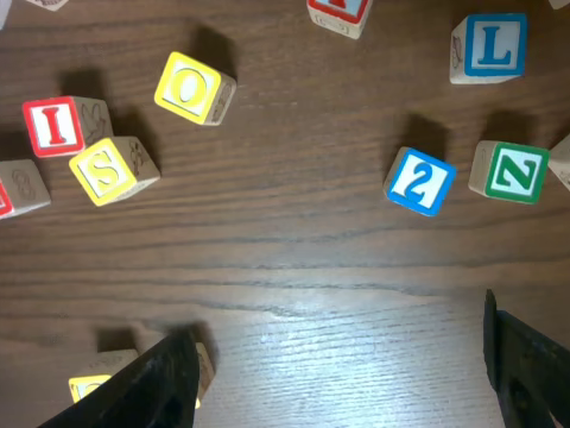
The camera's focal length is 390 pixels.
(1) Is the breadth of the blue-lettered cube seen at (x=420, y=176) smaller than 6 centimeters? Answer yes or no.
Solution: yes
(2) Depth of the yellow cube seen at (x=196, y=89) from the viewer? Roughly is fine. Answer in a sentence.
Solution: The estimated depth of the yellow cube seen at (x=196, y=89) from the camera is 20 centimeters.
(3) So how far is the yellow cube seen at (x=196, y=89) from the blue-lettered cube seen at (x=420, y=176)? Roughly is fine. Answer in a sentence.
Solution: The blue-lettered cube seen at (x=420, y=176) lies at a distance from the yellow cube seen at (x=196, y=89) of about 13 centimeters.
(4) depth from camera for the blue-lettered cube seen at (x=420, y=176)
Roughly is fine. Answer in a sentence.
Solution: From where the picture was taken, the blue-lettered cube seen at (x=420, y=176) is about 21 centimeters away.
